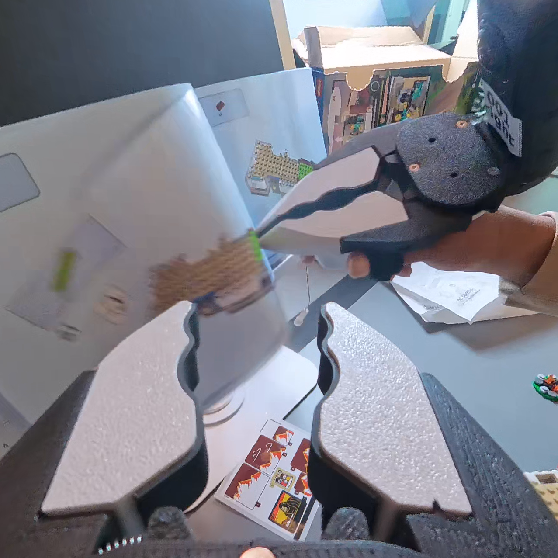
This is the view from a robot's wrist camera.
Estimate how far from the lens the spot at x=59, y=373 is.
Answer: 15.7cm
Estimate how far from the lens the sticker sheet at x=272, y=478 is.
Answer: 29.5cm
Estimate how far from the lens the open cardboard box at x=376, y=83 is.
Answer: 50.0cm
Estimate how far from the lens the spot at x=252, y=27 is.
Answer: 28.9cm
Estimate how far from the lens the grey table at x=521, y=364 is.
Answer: 41.5cm
